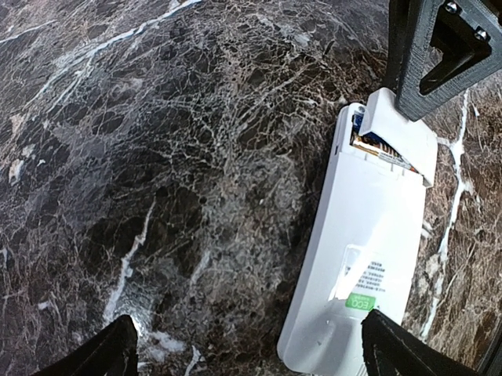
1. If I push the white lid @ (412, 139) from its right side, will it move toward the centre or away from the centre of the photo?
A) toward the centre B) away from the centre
A
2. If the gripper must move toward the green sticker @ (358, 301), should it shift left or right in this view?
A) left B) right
B
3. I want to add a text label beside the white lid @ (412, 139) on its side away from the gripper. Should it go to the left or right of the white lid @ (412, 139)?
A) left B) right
B
